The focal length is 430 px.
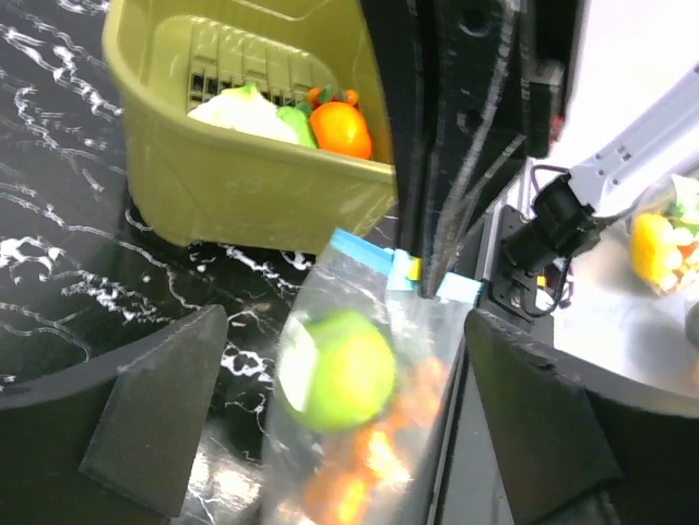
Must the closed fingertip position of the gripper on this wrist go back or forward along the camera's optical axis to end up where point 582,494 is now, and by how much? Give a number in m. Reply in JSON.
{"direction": "back", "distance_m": 0.074}

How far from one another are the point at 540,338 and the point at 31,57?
0.665m

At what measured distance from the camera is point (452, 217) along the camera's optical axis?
0.173 m

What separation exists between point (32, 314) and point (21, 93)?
0.241 metres

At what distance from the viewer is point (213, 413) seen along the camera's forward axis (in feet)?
1.117

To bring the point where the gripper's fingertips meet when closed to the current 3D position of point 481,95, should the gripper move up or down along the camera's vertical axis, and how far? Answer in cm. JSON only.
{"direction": "up", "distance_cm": 7.5}

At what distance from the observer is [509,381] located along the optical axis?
110mm

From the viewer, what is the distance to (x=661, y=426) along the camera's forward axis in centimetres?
5.8

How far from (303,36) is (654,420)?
643 millimetres

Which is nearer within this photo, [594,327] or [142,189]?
[142,189]

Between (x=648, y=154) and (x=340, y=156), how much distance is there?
1.067ft

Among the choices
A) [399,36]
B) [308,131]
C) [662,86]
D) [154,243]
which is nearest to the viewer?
[399,36]

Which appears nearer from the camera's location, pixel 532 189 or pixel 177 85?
pixel 177 85

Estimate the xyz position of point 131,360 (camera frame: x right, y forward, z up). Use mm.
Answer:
(-49, 95, -21)

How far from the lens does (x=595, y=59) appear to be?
0.694 metres

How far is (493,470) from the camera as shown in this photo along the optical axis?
42.0cm

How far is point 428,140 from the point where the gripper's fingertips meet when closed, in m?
0.075

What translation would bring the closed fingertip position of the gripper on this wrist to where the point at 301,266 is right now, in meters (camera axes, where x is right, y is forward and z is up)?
(-0.050, 0.303, 0.019)

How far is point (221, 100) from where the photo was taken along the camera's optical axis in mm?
384

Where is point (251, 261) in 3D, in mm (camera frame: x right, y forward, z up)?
(-100, 428, 5)

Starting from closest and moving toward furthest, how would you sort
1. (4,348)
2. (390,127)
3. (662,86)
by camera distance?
(390,127), (4,348), (662,86)

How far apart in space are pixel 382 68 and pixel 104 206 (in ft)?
1.116

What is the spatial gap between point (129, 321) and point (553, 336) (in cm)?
49.9

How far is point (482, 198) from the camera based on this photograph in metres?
0.193

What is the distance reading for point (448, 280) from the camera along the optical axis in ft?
0.662

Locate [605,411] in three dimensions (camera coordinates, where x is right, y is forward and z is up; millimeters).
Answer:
(43, 71, -25)

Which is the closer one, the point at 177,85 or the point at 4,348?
the point at 4,348
